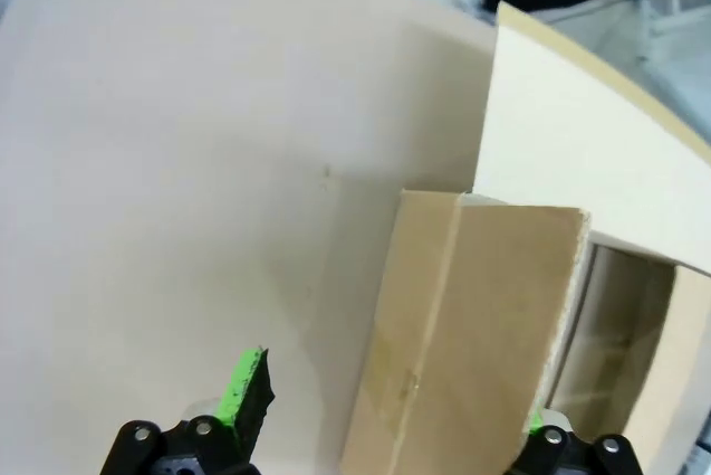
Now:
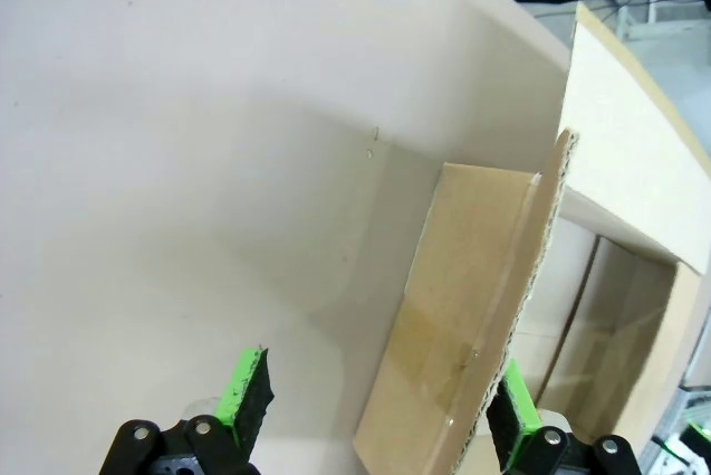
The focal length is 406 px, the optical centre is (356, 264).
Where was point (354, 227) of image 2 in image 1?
[314, 260]
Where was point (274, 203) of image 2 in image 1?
[235, 243]
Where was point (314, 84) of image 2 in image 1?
[262, 131]
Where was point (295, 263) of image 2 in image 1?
[261, 296]
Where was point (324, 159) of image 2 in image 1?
[278, 199]
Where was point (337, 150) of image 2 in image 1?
[290, 189]
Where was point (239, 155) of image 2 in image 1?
[201, 203]
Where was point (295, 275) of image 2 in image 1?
[262, 307]
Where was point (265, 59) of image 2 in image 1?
[215, 114]
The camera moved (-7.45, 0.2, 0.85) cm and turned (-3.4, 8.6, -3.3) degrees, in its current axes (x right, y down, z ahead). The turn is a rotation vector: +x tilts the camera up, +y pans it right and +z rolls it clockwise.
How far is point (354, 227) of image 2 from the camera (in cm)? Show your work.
In image 1: (314, 260)
Lens distortion: small
Without the rotation = (314, 260) rotated by (3.4, -8.6, 3.3) degrees = (252, 231)
Parallax in x = 252 - 354 = -102 px
Pixels from centre = 252 - 356 = -104 px
Depth = (focal length · move right - pixels from centre · move ahead) / parallax = (406 · (-7.45) - (-104) · 0.85) / (-102) = (-3024.7 - (-88.4)) / (-102) = -2936.3 / (-102) = 28.8 cm
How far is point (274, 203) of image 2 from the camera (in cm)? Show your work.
In image 1: (235, 243)
Lens distortion: small
Without the rotation = (235, 243) rotated by (3.4, -8.6, 3.3) degrees = (166, 208)
Parallax in x = 166 - 274 = -108 px
Pixels from centre = 166 - 356 = -190 px
Depth = (focal length · move right - pixels from centre · move ahead) / parallax = (406 · (-7.45) - (-190) · 0.85) / (-108) = (-3024.7 - (-161.5)) / (-108) = -2863.2 / (-108) = 26.5 cm
